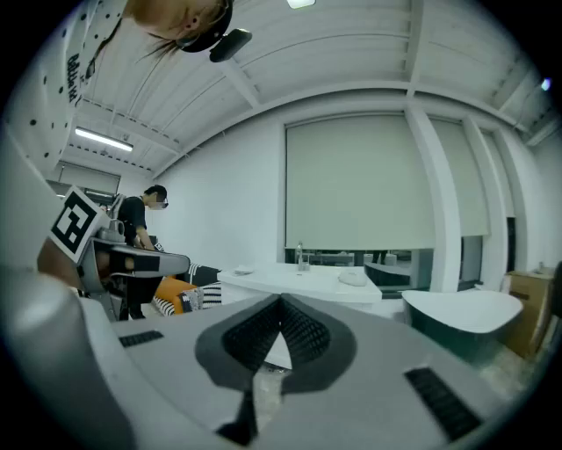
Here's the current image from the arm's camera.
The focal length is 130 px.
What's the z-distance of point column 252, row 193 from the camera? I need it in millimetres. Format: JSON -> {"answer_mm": 1416}
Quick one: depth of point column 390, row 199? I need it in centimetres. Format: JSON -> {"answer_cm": 105.6}
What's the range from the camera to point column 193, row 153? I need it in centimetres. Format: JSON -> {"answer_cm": 205.2}
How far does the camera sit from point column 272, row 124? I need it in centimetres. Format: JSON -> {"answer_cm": 142.2}
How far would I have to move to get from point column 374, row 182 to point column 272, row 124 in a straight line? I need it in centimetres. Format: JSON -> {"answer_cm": 136.9}
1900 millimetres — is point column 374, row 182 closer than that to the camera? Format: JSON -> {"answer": true}
